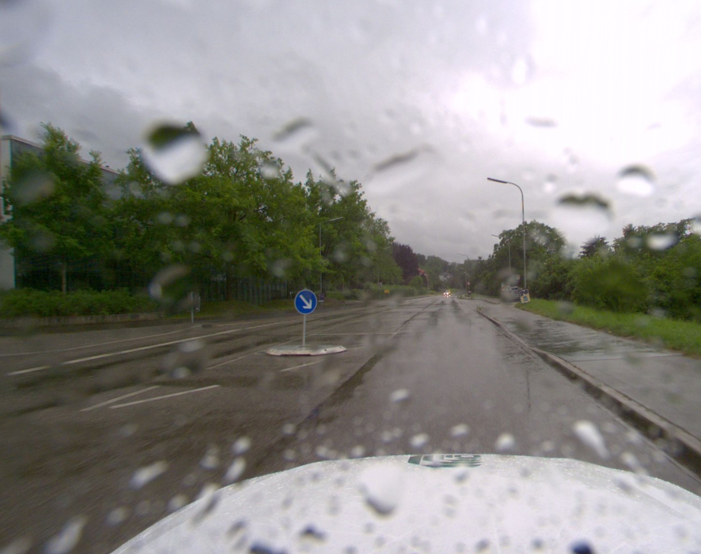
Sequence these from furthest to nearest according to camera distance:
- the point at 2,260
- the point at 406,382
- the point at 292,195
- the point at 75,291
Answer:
the point at 292,195
the point at 2,260
the point at 75,291
the point at 406,382

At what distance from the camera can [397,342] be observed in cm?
1207

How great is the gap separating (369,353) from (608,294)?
71.6 feet

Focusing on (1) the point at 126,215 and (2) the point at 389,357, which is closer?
(2) the point at 389,357

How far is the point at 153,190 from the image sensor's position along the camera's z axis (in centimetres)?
3318

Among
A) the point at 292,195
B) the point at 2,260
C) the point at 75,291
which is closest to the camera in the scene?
the point at 75,291

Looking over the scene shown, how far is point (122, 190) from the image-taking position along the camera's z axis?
1135 inches

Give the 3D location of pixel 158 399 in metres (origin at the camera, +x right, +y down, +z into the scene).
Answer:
(-2.56, 1.70, 6.86)

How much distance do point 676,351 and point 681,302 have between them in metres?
19.6

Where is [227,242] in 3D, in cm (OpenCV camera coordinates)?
(-821, -242, 3425)

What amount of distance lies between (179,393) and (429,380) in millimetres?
3781

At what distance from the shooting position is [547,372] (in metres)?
7.22

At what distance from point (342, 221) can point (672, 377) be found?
1841 inches

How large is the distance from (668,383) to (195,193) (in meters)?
26.8

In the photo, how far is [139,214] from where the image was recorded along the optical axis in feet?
95.8

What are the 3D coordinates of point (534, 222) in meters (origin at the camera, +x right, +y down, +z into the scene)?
(30.63, -8.85, 68.72)

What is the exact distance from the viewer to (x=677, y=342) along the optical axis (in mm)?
7789

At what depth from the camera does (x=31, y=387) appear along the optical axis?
8194 mm

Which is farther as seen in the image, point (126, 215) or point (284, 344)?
point (126, 215)

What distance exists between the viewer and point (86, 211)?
982 inches

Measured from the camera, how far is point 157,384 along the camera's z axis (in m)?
8.02

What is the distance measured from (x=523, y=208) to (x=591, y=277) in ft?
21.5
